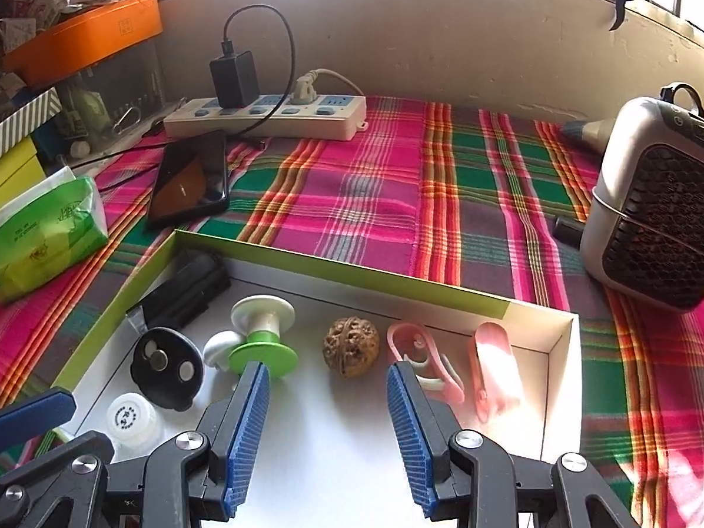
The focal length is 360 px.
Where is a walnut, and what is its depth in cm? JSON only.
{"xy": [351, 343], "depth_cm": 16.7}
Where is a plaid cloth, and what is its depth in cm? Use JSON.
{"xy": [446, 194], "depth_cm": 27.8}
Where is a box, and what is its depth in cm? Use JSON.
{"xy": [328, 524], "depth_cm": 13.2}
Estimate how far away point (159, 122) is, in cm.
47.9
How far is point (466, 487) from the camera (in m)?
0.067
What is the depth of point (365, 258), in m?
0.237
